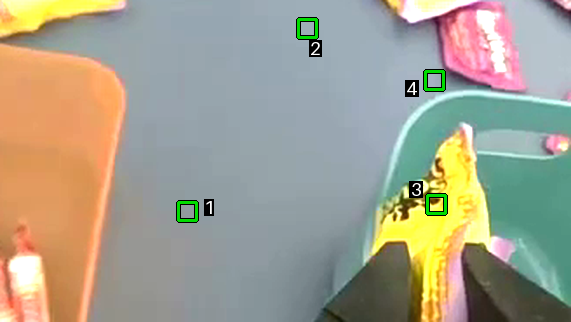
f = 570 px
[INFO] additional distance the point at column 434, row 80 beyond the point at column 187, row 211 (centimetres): 9.1
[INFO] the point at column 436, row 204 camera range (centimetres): 11.1
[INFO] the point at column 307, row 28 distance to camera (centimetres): 38.5
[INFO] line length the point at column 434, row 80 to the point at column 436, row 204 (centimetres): 30.2
